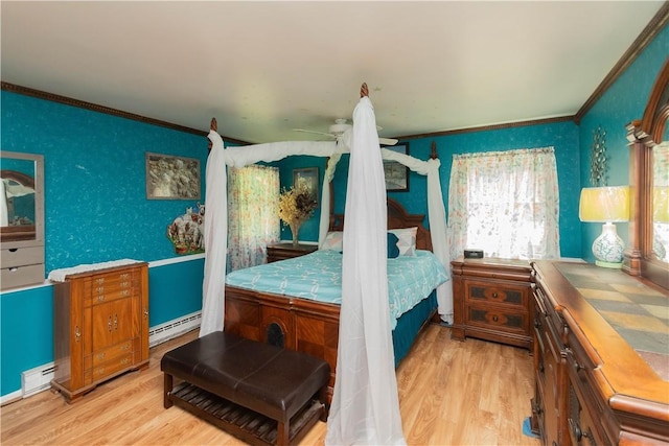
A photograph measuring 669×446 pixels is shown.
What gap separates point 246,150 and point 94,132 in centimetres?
155

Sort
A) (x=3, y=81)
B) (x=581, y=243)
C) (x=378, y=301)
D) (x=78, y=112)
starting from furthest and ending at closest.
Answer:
(x=581, y=243)
(x=78, y=112)
(x=3, y=81)
(x=378, y=301)

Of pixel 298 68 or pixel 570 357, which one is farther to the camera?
pixel 298 68

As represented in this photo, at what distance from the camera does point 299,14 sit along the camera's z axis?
1.51 meters

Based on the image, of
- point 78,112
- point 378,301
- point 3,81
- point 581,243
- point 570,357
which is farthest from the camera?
point 581,243

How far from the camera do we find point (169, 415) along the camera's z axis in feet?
7.06

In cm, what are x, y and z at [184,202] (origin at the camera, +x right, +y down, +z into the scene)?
(-184, -26, 370)

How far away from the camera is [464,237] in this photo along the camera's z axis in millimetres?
3809

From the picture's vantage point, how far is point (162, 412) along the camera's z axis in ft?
7.16

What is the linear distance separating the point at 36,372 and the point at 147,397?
965 mm

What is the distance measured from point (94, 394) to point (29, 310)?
854 millimetres

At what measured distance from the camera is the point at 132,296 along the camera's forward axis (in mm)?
2744

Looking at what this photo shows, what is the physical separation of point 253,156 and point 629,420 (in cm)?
255

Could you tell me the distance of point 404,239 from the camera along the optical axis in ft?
12.3

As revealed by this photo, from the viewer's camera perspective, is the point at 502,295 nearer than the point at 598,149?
No

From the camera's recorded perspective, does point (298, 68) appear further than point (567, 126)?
No

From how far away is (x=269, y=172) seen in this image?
472 centimetres

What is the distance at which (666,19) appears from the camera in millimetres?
1499

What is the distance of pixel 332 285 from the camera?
2359 millimetres

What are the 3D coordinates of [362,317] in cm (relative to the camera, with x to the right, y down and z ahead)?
(17, 58, 187)

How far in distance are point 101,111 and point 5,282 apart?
165 cm

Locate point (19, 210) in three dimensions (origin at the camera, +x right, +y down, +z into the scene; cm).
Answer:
(-247, -10, 237)

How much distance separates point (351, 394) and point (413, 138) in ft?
10.9
